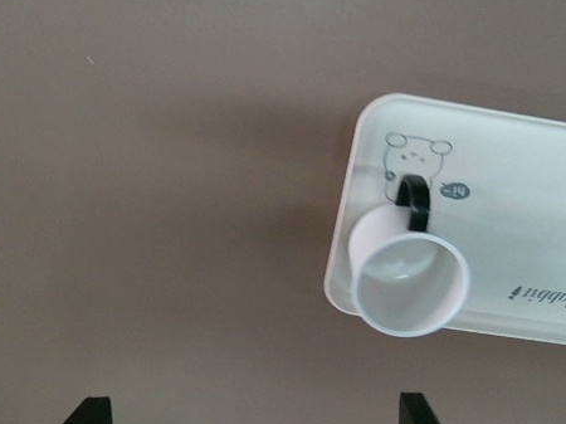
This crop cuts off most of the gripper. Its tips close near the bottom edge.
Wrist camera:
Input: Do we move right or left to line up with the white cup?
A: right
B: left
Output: A
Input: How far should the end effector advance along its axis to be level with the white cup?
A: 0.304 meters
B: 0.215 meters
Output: A
